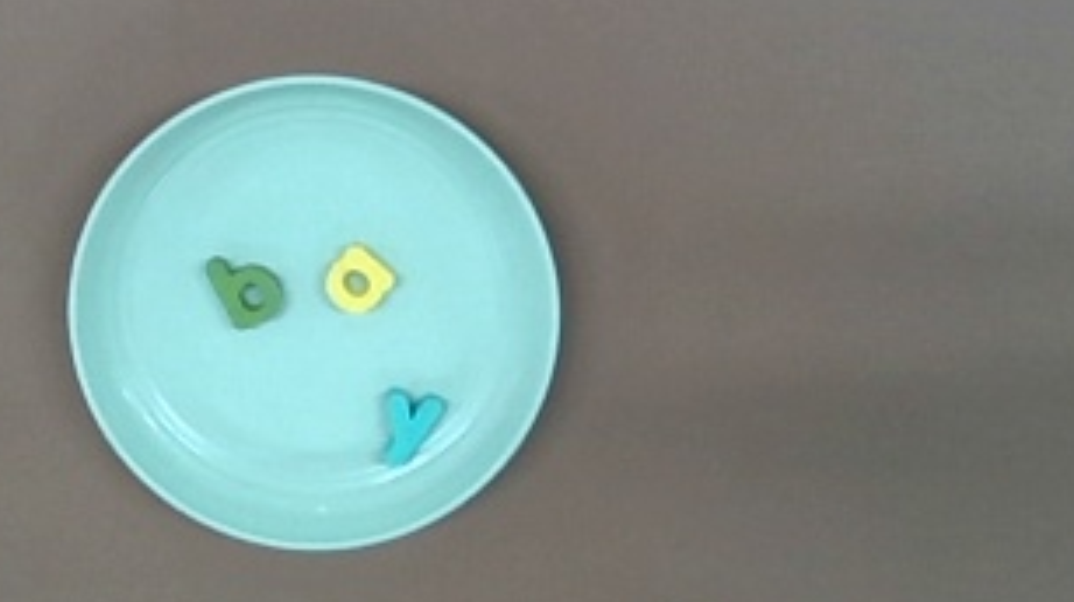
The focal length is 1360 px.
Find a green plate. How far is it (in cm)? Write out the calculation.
Location: (306, 400)
Edge pixels: (71, 313), (557, 313)
Size in the image = 557 - 71 = 486 px
Physical size: about 19.8 cm
Distance = focal length * physical size / size in the image = 1360 * 19.8 / 486 = 55.4 cm
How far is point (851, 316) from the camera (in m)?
0.565
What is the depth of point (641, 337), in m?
0.570
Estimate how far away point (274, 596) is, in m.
0.596
